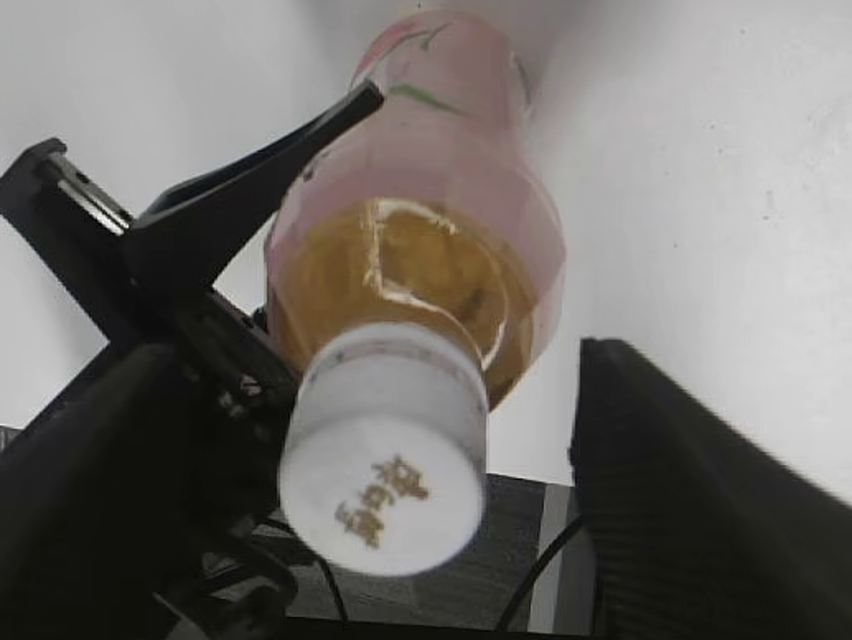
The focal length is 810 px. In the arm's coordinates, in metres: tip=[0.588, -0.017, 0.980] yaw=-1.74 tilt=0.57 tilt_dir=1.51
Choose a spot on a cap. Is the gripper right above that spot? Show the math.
Cap: pixel (384, 447)
Where the gripper would land: (380, 401)
Gap right in the picture ≈ 0.003 m
Gap up in the picture ≈ -0.002 m
Picture right, in the arm's axes = (cos(yaw), sin(yaw)) = (cos(-1.74), sin(-1.74)) = (-0.168, -0.986)
Picture up, in the arm's axes = (-sin(yaw), cos(yaw)) = (0.986, -0.168)
Move = gap right * picture right + gap up * picture up = 0.003 * (-0.168, -0.986) + (-0.002) * (0.986, -0.168) = (-0.002, -0.003) m
Goal = tip + move = (0.588, -0.017) + (-0.002, -0.003) = (0.586, -0.020) m
Length of the move = sqrt((-0.002)^2 + (-0.003)^2) = 0.004 m
Lined up (within 0.02 m)? 0.004 < 0.02, so yes
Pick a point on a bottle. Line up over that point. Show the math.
Bottle: pixel (434, 231)
Where the gripper would land: (380, 401)
Gap right in the picture ≈ -0.010 m, after correcting for the viewing angle (in raw pixels, the point is right of the landing spot)
Gap up in the picture ≈ 0.010 m
Picture right, in the arm's axes = (cos(yaw), sin(yaw)) = (cos(-1.74), sin(-1.74)) = (-0.168, -0.986)
Picture up, in the arm's axes = (-sin(yaw), cos(yaw)) = (0.986, -0.168)
Move = gap right * picture right + gap up * picture up = -0.010 * (-0.168, -0.986) + 0.010 * (0.986, -0.168) = (0.012, 0.008) m
Goal = tip + move = (0.588, -0.017) + (0.012, 0.008) = (0.600, -0.009) m
Length of the move = sqrt(0.012^2 + 0.008^2) = 0.014 m
Lined up before moving (within 0.02 m)? 0.014 < 0.02, so yes
